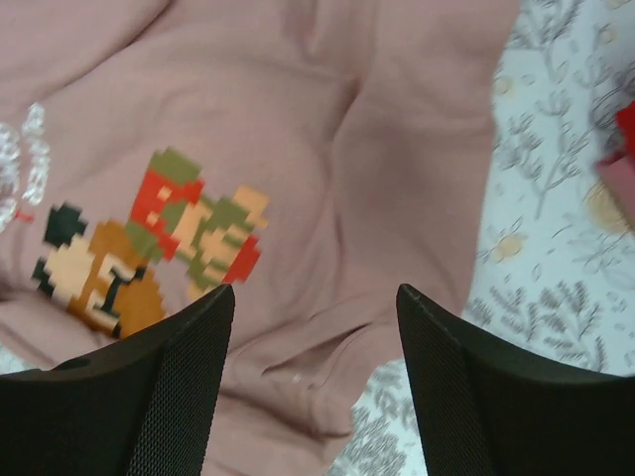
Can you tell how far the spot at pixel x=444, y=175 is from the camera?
23.3 centimeters
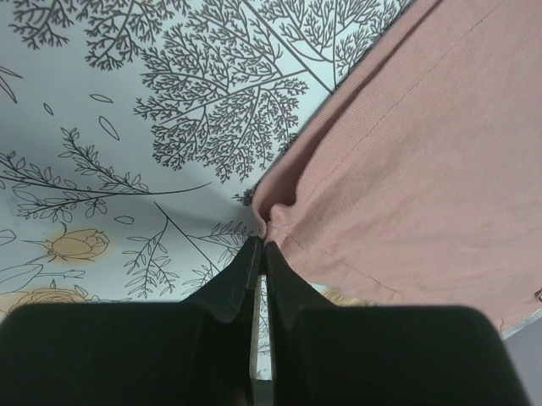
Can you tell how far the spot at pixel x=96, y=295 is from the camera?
14.9 centimeters
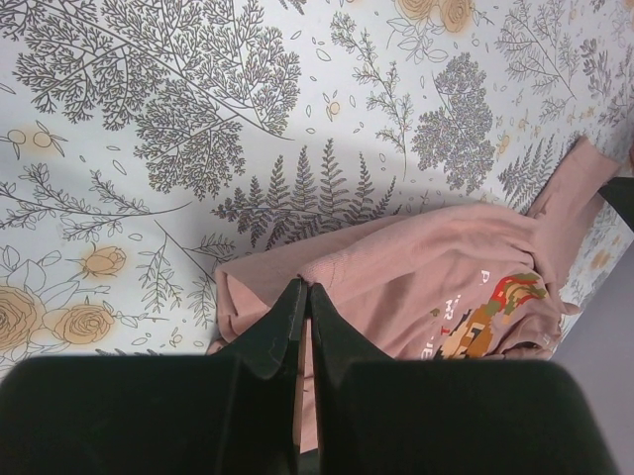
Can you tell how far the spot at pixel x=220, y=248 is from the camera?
24.0 centimeters
